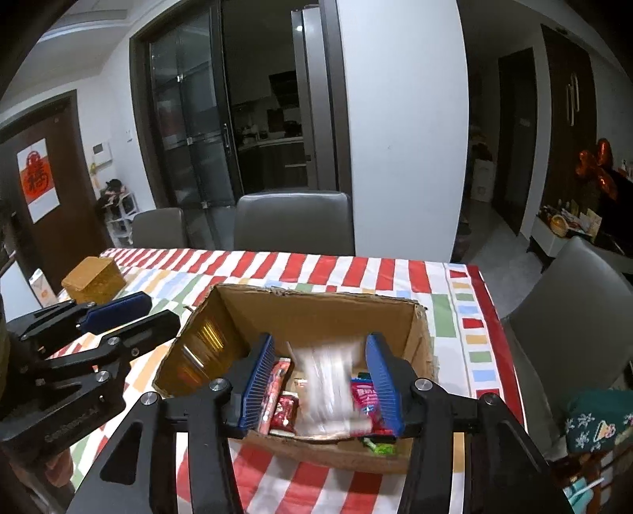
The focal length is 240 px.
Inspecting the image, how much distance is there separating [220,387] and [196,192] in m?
1.880

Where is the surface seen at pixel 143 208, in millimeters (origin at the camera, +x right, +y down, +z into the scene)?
(-1543, -555, 1671)

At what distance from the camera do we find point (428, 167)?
1044mm

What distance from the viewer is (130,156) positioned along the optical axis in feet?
4.508

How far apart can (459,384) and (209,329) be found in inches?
13.43

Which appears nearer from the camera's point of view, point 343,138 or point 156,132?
point 343,138

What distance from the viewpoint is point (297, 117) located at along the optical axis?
2968mm

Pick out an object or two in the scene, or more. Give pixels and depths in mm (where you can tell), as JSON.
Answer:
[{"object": "blurred clear packet", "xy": [326, 388]}, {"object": "brown woven box", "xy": [95, 279]}, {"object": "open cardboard box", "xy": [419, 340], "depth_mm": 205}, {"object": "striped worktop", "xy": [356, 273], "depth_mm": 519}]

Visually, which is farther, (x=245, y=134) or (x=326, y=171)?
(x=245, y=134)

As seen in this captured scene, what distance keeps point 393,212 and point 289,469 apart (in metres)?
1.236

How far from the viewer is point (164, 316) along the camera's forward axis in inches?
4.81

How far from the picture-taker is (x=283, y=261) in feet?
1.891

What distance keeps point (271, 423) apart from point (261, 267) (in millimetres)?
374

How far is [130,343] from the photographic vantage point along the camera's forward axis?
0.311ft

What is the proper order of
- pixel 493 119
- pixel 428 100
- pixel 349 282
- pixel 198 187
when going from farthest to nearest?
pixel 493 119 > pixel 198 187 > pixel 428 100 > pixel 349 282

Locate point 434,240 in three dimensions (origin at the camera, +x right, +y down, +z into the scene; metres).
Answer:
(0.645, -0.183, 1.268)

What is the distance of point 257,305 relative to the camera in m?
0.271

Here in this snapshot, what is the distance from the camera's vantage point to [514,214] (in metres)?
2.032
